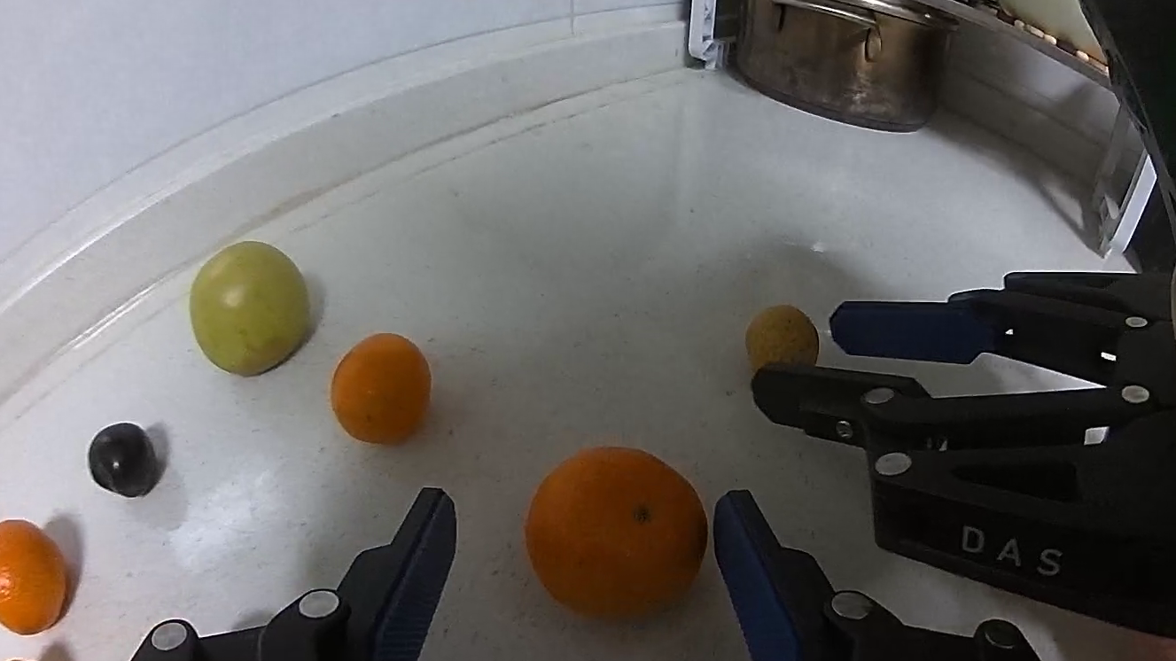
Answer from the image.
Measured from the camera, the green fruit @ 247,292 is 6.3 in away.
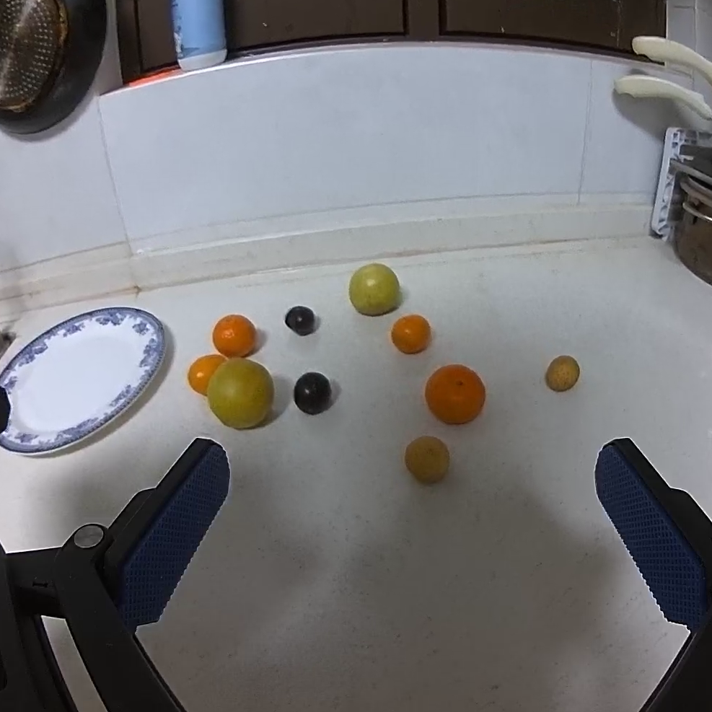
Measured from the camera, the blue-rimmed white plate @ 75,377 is 13.3 in away.
